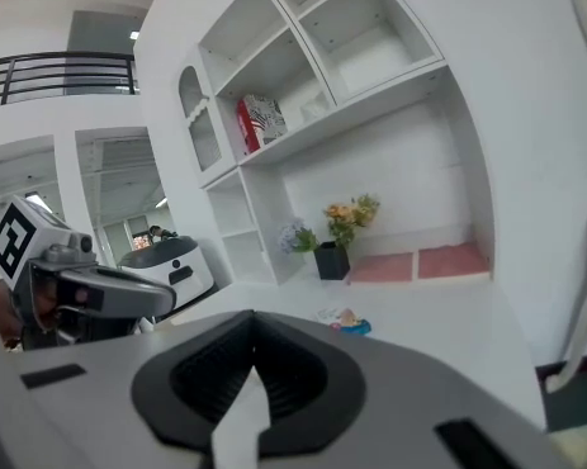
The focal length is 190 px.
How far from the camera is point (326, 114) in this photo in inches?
18.08

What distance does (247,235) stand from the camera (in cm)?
101.9

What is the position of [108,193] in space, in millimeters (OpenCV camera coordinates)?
(-3976, -856, 2918)

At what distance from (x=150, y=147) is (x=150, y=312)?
10.137 feet

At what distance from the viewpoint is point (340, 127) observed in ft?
1.968

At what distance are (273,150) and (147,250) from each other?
0.952 metres

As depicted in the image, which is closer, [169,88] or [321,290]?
[321,290]

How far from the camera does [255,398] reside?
1.321 feet

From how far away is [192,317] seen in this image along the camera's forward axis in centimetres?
64.8

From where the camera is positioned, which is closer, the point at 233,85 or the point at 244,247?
the point at 233,85

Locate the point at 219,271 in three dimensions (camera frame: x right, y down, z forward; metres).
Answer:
(-0.573, 0.303, 1.424)

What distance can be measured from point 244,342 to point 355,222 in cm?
56.6

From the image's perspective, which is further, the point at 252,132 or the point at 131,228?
the point at 131,228

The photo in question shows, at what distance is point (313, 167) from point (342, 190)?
156mm

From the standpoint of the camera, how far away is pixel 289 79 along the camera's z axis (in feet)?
2.209

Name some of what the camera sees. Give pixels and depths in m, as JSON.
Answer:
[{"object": "packet", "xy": [344, 320], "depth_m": 0.452}]

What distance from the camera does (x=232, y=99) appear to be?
675 millimetres

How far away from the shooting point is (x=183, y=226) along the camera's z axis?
157.5 centimetres
